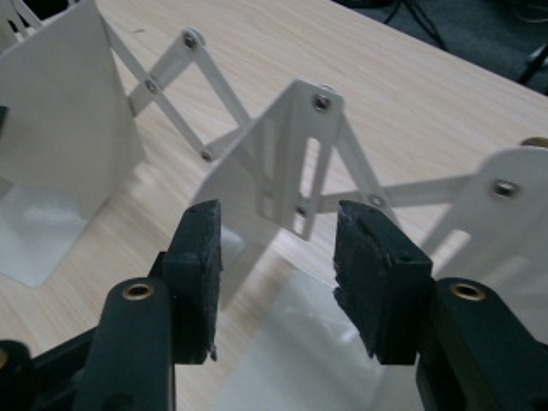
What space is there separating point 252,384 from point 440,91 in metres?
0.346

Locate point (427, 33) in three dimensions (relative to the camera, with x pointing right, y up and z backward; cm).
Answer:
(62.8, 71.1, -157.7)

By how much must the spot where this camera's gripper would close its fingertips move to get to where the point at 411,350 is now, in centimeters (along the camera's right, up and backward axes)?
(2.8, -2.4, 3.4)

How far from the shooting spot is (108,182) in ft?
0.963

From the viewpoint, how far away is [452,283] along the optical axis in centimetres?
7.2

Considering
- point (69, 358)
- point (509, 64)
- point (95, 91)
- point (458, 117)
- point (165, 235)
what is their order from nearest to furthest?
point (69, 358) < point (95, 91) < point (165, 235) < point (458, 117) < point (509, 64)

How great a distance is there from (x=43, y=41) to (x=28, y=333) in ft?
0.624

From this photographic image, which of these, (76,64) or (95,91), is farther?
(95,91)

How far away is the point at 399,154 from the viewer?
0.352 metres

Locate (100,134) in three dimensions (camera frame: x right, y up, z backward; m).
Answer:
(-0.125, 0.051, -0.257)

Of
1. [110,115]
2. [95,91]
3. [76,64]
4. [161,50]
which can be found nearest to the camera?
[76,64]

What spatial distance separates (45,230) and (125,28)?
290mm

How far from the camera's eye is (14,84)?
7.14 inches

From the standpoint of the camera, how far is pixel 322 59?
1.403 ft

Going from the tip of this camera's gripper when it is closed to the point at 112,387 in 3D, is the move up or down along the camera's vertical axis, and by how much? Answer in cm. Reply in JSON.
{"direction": "down", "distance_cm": 1.7}

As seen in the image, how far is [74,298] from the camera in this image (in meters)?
0.259

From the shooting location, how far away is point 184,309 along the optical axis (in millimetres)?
73

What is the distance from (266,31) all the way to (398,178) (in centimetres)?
25.2

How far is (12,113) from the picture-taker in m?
0.187

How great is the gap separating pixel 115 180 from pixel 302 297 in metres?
0.178

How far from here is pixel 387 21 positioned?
1605 millimetres

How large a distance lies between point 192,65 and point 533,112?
358mm

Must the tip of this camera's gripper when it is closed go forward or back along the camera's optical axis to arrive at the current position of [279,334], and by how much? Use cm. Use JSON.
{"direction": "forward", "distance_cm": 14.2}

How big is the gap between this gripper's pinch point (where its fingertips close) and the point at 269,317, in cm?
16.5

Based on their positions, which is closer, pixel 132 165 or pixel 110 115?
pixel 110 115

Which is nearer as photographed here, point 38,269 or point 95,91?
point 95,91

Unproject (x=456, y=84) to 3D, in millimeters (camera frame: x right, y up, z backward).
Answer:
(194, 130, -413)
